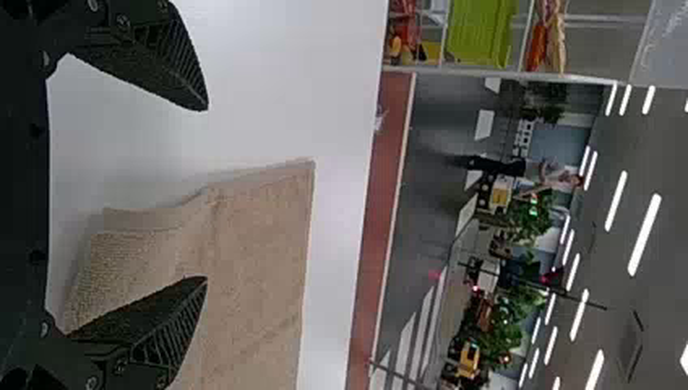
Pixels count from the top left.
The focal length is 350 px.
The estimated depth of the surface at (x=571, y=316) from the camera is 7982 mm.
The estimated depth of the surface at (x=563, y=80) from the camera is 1121 mm.
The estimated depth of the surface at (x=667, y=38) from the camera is 1168 mm.
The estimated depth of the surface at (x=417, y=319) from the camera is 5179 mm.
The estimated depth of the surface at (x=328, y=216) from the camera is 482 mm.
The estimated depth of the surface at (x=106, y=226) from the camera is 218 mm.
